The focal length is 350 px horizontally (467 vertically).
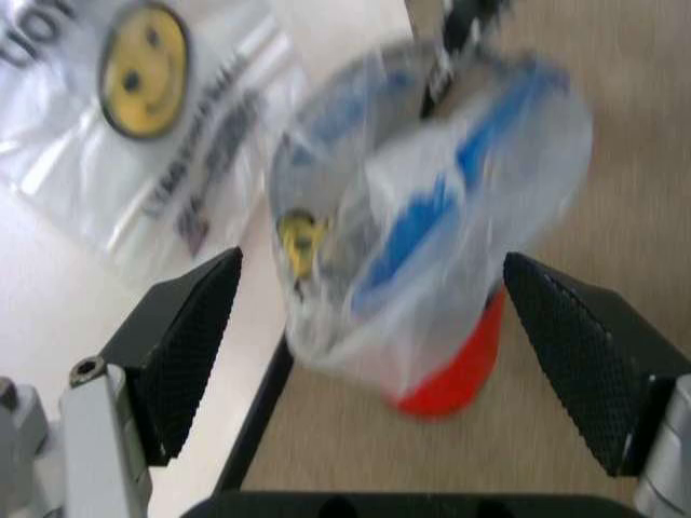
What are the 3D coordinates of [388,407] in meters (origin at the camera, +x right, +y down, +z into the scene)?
(0.071, 0.169, 0.544)

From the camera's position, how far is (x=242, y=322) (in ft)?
1.842

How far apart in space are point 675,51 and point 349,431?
67.8 cm

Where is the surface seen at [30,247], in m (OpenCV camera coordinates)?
(-0.303, -0.010, 0.339)

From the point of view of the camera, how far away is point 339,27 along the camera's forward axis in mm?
619

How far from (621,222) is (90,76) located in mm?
652

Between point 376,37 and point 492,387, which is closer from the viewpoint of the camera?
point 492,387

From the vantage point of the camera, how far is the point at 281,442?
60.9cm

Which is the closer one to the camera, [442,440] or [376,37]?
[442,440]

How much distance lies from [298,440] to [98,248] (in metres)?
0.378

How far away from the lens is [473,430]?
46.7cm

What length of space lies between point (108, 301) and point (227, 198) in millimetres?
168

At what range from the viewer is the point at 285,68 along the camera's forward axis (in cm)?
47.7

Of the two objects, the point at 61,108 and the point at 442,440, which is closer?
the point at 61,108

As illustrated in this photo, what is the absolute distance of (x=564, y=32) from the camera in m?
0.663

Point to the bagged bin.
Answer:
(432,216)

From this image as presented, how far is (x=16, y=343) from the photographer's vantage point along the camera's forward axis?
0.344 m

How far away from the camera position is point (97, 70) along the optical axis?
0.338 m
